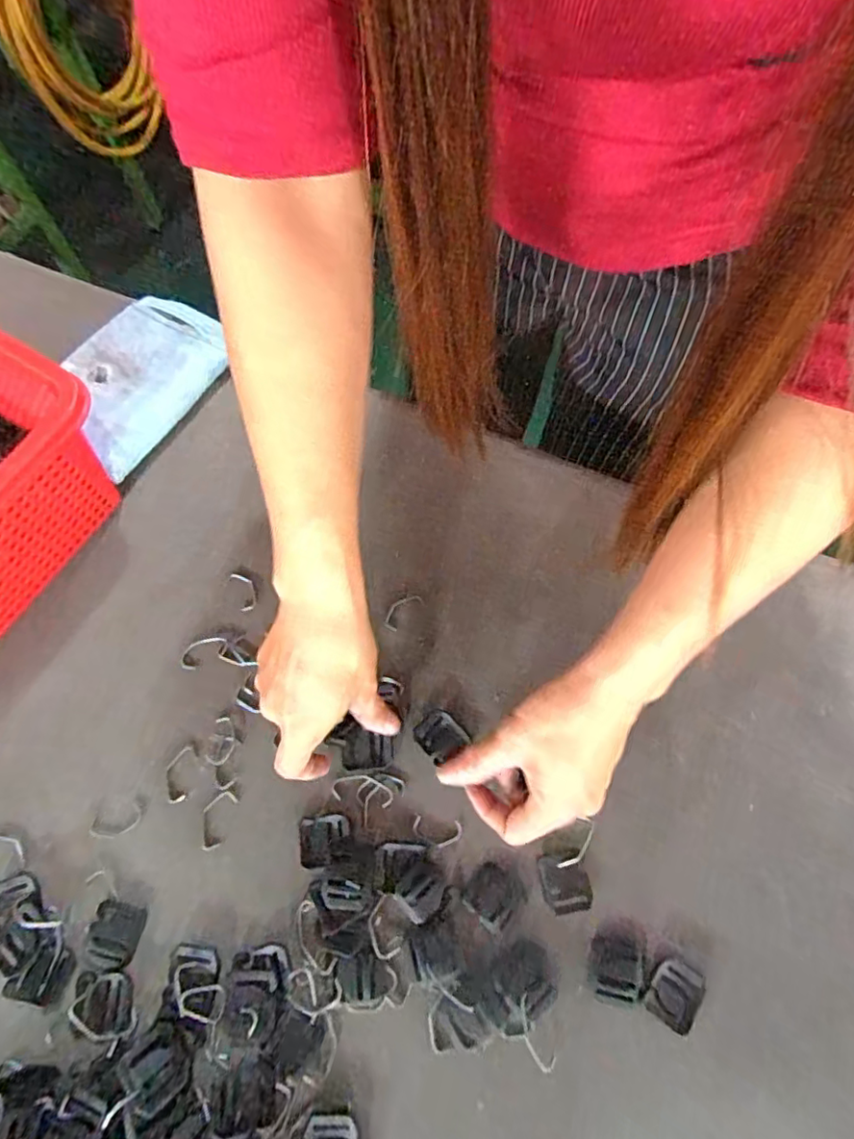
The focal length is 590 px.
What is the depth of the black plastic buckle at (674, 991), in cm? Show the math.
Edge pixels: (690, 963), (664, 1025)
True span ≈ 3.9 cm
Apparent span = sqrt((690 - 664)^2 + (1025 - 963)^2) = 67 px
Distance from the camera = focal length * true span / apparent span = 590 * 3.9 / 67 = 34.3 cm
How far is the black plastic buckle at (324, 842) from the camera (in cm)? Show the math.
Edge pixels: (323, 814), (323, 868)
True span ≈ 3.5 cm
Apparent span = 868 - 814 = 54 px
Distance from the camera = focal length * true span / apparent span = 590 * 3.5 / 54 = 38.2 cm
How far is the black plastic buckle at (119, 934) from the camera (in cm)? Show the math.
Edge pixels: (126, 901), (101, 969)
True span ≈ 4.5 cm
Apparent span = sqrt((126 - 101)^2 + (969 - 901)^2) = 72 px
Distance from the camera = focal length * true span / apparent span = 590 * 4.5 / 72 = 36.9 cm
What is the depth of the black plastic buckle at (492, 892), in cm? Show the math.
Edge pixels: (515, 867), (474, 917)
True span ≈ 4.0 cm
Apparent span = sqrt((515 - 474)^2 + (917 - 867)^2) = 65 px
Distance from the camera = focal length * true span / apparent span = 590 * 4.0 / 65 = 36.3 cm
